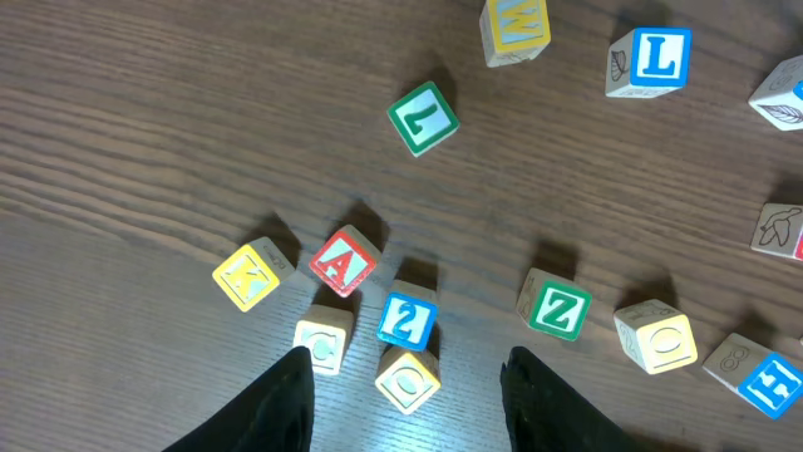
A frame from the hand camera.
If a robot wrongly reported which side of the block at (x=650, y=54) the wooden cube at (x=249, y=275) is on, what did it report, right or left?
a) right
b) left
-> a
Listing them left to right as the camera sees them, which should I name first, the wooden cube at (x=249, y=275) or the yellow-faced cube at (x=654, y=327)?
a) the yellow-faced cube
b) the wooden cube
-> b
